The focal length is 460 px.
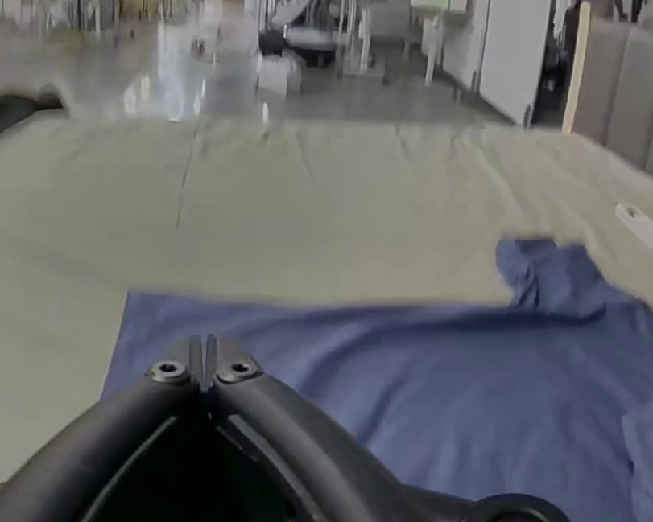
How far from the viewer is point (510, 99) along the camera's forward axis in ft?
10.010

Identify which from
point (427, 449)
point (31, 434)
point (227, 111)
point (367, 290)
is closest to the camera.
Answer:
point (31, 434)

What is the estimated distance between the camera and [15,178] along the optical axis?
63.8cm

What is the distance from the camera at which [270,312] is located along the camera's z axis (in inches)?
19.40

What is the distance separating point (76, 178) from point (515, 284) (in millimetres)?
691

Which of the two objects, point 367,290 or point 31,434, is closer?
point 31,434

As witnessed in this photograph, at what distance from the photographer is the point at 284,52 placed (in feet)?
12.276

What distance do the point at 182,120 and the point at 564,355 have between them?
90.0 cm

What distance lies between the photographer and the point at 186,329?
1.467 feet

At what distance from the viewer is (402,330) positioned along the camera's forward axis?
1.614ft

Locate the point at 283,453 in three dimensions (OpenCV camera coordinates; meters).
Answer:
(-0.006, 0.034, 0.078)

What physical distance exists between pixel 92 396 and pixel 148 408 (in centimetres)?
32.7

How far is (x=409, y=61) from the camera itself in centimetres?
478.4

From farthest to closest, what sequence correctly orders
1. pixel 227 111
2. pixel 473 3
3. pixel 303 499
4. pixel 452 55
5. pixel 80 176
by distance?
pixel 452 55 → pixel 473 3 → pixel 227 111 → pixel 80 176 → pixel 303 499

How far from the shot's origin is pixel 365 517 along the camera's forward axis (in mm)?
63

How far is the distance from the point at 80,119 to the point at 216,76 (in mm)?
2894

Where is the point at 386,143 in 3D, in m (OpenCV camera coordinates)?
(0.140, -0.254, 1.005)

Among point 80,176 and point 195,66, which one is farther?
point 195,66

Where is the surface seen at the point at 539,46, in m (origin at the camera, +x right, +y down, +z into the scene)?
(1.432, -1.236, 2.566)

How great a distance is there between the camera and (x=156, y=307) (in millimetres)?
462

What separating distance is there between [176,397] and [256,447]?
0.020 meters

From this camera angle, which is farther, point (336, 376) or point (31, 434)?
point (336, 376)

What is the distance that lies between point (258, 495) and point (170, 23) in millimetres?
6952
